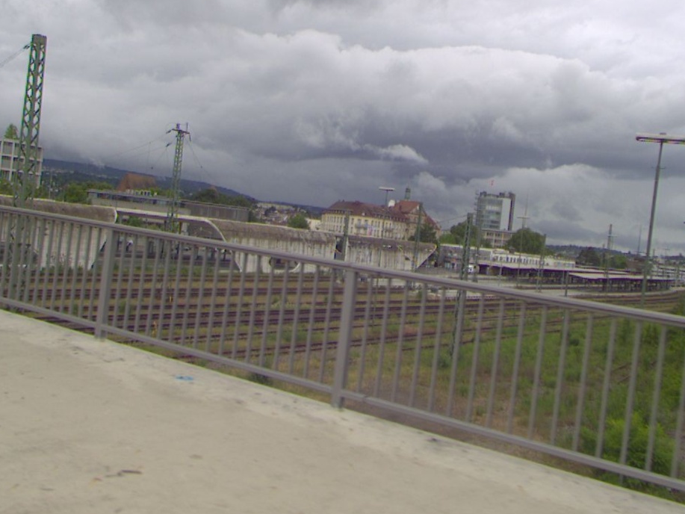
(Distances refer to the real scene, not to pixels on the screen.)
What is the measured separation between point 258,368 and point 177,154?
37049 millimetres

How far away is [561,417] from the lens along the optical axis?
133ft

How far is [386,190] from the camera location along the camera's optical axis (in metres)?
66.5

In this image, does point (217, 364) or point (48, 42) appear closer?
point (48, 42)

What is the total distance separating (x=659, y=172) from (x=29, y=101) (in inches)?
861

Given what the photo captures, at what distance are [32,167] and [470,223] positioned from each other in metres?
36.6

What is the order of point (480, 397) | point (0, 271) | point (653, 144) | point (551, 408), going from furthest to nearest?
1. point (480, 397)
2. point (551, 408)
3. point (653, 144)
4. point (0, 271)

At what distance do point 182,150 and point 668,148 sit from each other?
183 feet

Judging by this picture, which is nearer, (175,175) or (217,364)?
(217,364)

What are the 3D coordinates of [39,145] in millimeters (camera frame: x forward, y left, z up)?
(26901, 11017, 3938)

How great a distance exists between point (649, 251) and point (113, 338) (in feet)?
68.2

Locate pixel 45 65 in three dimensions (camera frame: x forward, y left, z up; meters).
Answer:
(26.72, 10.79, 6.72)

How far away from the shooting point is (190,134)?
2870 inches

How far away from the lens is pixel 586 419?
33.9 metres

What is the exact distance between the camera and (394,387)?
44965 mm

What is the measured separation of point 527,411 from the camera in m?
41.8

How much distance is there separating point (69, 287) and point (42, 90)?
22472 mm

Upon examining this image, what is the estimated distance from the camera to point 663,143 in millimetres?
22918

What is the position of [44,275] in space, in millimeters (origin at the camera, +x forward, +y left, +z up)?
(6962, 2799, -158)

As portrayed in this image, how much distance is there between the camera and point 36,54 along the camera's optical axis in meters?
26.4

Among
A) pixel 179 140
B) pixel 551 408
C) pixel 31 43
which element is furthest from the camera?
pixel 179 140

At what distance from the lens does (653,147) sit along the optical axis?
23.5 m

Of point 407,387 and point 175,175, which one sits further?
point 175,175
